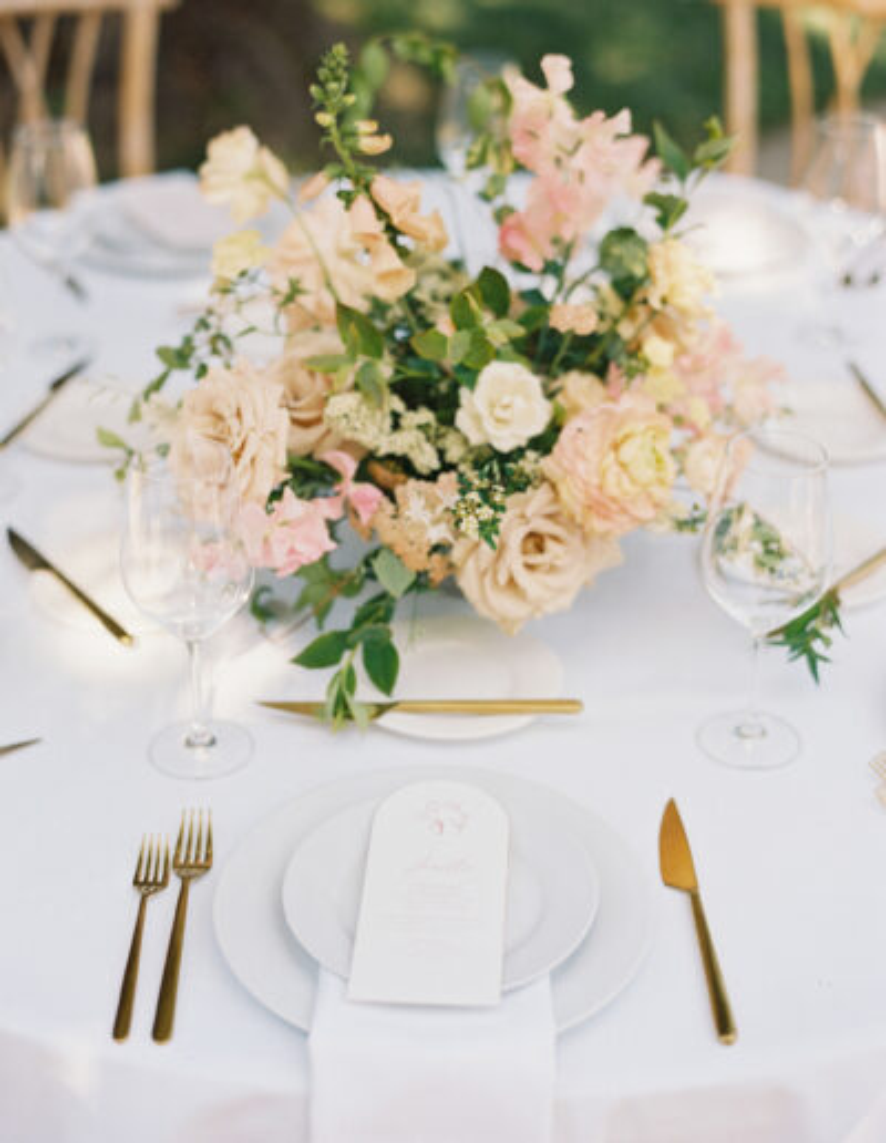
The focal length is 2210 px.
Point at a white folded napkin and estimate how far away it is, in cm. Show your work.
Position in the image: (430, 1071)
Endpoints: (311, 1071), (552, 1068)
Size in the image = √((552 - 311)² + (1071 - 1068)²) = 241 px
Actual size ≈ 13.8 cm
Distance = focal length × actual size / size in the image = 2210 × 13.8 / 241 = 126.5 cm
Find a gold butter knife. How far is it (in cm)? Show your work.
Position in the image: (446, 705)
Endpoints: (260, 705), (583, 705)
Size in the image = 583 - 260 = 323 px
Actual size ≈ 22.8 cm
Distance = focal length × actual size / size in the image = 2210 × 22.8 / 323 = 156.0 cm
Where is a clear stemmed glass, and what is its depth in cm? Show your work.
Position in the image: (765, 570)
Endpoints: (747, 765), (778, 433)
Size in the image = √((778 - 747)² + (765 - 433)²) = 333 px
Actual size ≈ 22.5 cm
Distance = focal length × actual size / size in the image = 2210 × 22.5 / 333 = 149.3 cm
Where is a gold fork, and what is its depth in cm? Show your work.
Position in the image: (187, 873)
Endpoints: (160, 1042), (200, 811)
Size in the image = √((200 - 160)² + (1042 - 811)²) = 234 px
Actual size ≈ 15.0 cm
Distance = focal length × actual size / size in the image = 2210 × 15.0 / 234 = 141.7 cm
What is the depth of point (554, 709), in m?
1.552
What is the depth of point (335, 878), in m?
1.370
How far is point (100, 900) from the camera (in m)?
1.381
